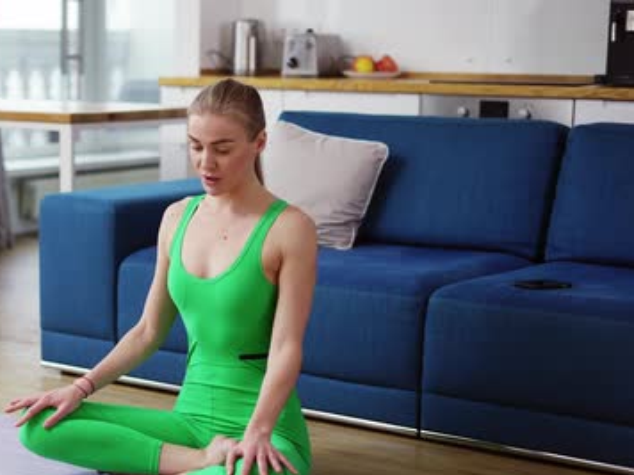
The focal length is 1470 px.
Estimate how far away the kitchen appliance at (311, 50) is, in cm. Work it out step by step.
Opposite edges: (282, 53), (342, 53)
Real size ≈ 25.8 cm
Apparent size = 342 - 282 = 60 px
Depth = focal length × real size / apparent size = 1470 × 25.8 / 60 = 632.1 cm
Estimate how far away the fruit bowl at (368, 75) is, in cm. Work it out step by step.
Opposite edges: (343, 74), (401, 76)
Real size ≈ 24.0 cm
Apparent size = √((401 - 343)² + (76 - 74)²) = 58 px
Depth = focal length × real size / apparent size = 1470 × 24.0 / 58 = 608.3 cm
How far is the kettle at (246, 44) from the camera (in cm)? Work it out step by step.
Opposite edges: (247, 18), (245, 76)
Real size ≈ 25.6 cm
Apparent size = √((247 - 245)² + (76 - 18)²) = 58 px
Depth = focal length × real size / apparent size = 1470 × 25.6 / 58 = 648.8 cm
